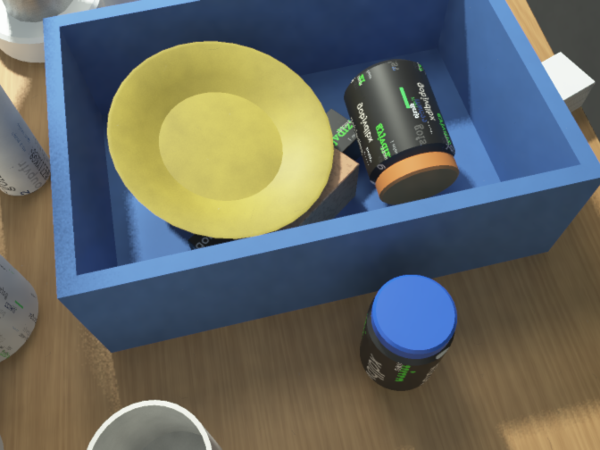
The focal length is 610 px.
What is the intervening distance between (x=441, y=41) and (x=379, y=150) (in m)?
0.212

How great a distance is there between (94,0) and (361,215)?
0.416 metres

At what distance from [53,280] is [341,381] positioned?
263mm

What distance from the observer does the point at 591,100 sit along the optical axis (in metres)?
0.751

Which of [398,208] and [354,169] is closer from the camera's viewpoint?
[398,208]

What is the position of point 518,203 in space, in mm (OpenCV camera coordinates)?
(153, -15, 430)

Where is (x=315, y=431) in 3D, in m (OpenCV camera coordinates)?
(0.012, 0.157, 0.462)

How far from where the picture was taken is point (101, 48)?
0.535 meters

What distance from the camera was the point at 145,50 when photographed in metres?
0.549

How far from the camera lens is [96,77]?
22.16 inches

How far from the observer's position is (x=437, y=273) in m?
0.513

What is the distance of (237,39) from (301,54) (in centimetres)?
6.9

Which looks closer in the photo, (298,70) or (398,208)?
(398,208)

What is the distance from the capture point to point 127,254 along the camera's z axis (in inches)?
20.98

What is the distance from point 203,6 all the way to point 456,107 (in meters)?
0.262

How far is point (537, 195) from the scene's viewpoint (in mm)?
425

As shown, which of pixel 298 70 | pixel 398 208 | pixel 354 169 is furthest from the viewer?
pixel 298 70

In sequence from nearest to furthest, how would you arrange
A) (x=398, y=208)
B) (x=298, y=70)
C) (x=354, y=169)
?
(x=398, y=208) → (x=354, y=169) → (x=298, y=70)

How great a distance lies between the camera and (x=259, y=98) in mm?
525

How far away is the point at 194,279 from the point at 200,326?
3.52 inches

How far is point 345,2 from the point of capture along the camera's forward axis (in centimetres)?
55.7

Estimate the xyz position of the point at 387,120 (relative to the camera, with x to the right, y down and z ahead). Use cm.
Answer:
(6.9, -8.3, 48.0)
